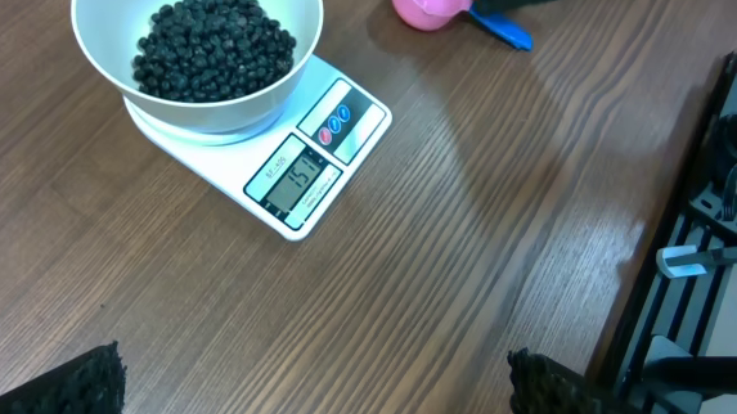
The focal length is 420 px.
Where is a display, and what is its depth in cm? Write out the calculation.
Position in the image: (304, 171)
Edge pixels: (276, 206), (312, 160)
Apparent span = sqrt((312 - 276)^2 + (206 - 160)^2) = 58 px
Physical span ≈ 4.9 cm
Distance = focal length * physical span / apparent span = 420 * 4.9 / 58 = 35.5 cm
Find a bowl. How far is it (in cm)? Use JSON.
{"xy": [109, 14], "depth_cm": 30.2}
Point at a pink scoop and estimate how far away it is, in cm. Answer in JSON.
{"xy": [432, 17], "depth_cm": 39.8}
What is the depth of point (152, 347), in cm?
30.5
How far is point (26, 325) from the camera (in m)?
0.300
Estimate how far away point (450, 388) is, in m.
0.322
